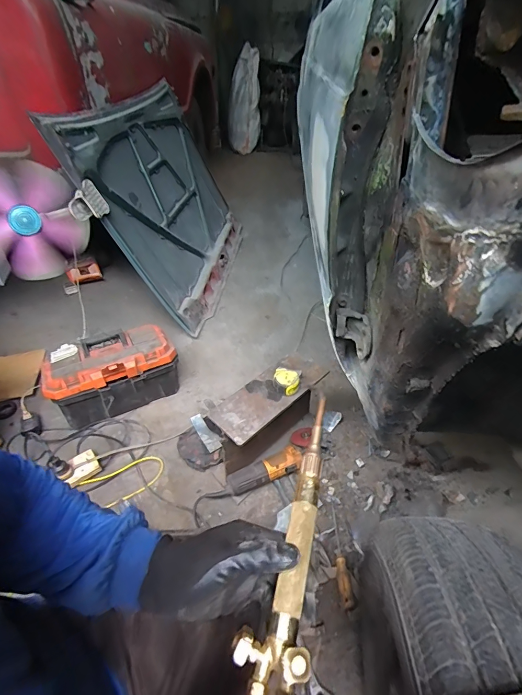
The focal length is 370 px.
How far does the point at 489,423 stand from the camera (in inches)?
20.82

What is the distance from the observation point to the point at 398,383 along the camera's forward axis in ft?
1.551

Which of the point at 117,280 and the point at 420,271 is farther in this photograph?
the point at 117,280

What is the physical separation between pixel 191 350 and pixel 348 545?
0.922 meters

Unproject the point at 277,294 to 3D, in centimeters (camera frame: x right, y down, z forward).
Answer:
(8.5, -26.2, 182.7)

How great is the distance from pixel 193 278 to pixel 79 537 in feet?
4.728

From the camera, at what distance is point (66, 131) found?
1.199m

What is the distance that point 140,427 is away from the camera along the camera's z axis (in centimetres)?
119.2

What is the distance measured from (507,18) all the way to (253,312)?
1432 mm

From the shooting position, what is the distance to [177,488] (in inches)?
40.21

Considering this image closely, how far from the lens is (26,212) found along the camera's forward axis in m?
0.997

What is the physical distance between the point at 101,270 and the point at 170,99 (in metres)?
1.068

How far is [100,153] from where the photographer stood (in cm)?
130.1

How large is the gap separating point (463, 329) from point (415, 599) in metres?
0.239

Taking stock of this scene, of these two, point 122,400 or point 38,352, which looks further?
point 38,352

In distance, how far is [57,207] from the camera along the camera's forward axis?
3.901ft

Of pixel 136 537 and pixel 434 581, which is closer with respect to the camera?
pixel 434 581

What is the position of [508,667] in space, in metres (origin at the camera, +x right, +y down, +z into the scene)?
(0.175, 0.226, 0.260)

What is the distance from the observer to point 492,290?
279mm

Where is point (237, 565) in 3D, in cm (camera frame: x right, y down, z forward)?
(-2.2, 20.4, 34.2)

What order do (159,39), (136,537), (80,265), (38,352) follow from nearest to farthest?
(136,537) → (38,352) → (80,265) → (159,39)

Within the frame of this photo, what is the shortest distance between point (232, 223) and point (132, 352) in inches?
61.13

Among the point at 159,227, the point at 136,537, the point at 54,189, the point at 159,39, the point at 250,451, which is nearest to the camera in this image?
the point at 136,537
